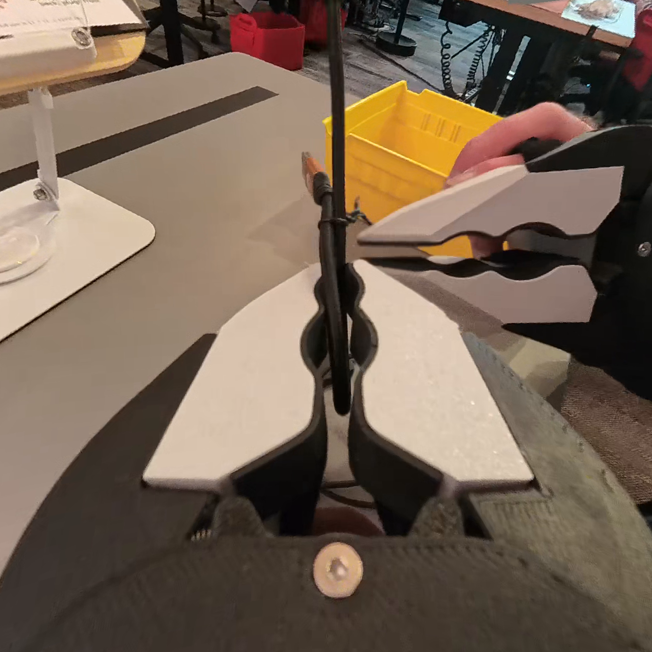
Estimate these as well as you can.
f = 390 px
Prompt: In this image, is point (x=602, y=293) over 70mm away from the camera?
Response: yes

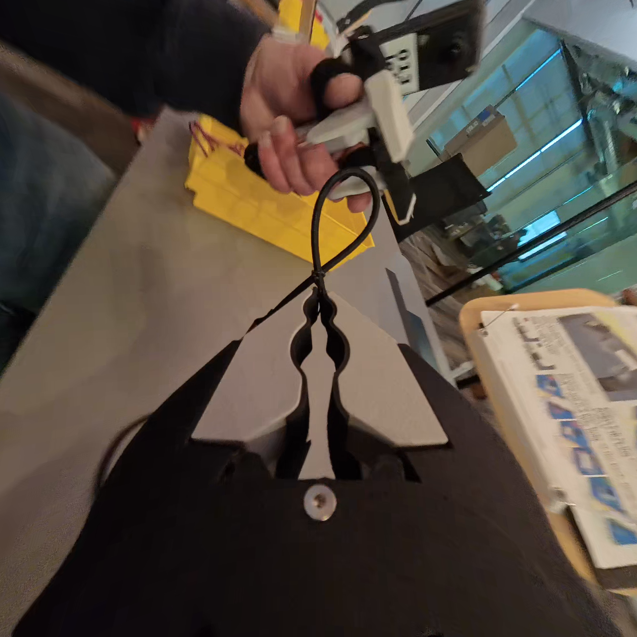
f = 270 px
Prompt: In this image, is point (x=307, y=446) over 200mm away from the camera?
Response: yes

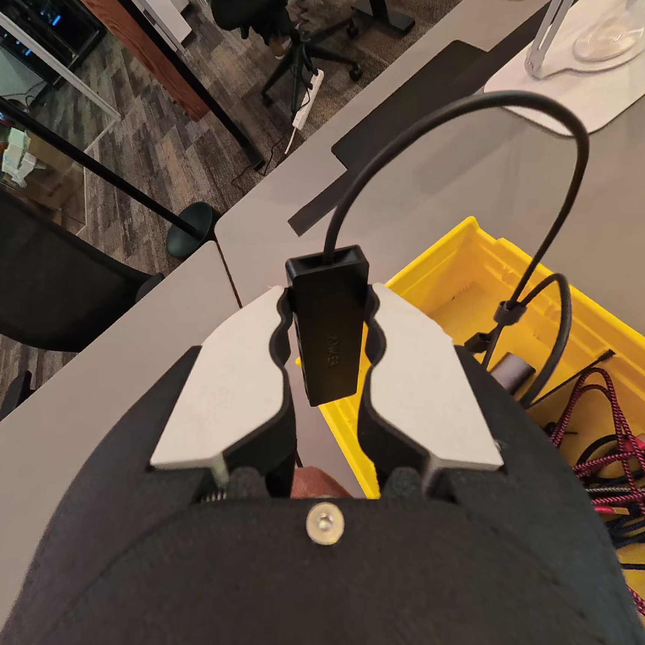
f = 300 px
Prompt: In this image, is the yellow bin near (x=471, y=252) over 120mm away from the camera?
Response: yes

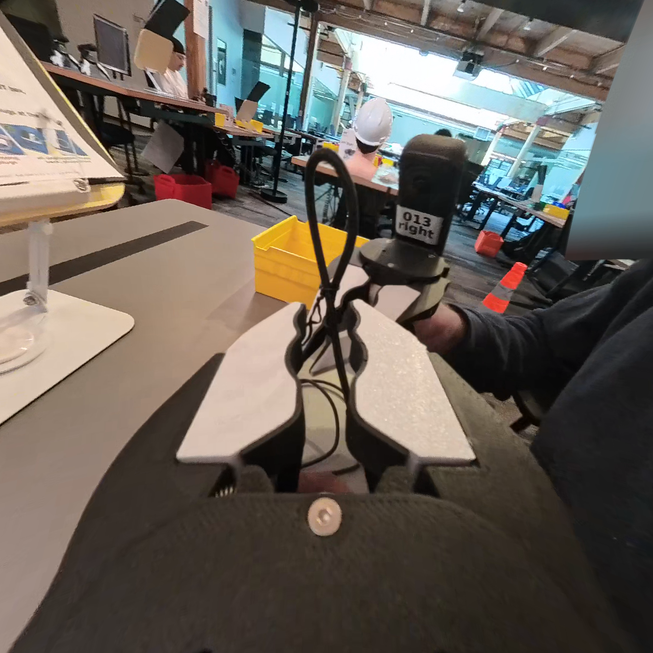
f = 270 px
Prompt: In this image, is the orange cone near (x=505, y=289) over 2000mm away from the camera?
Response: no

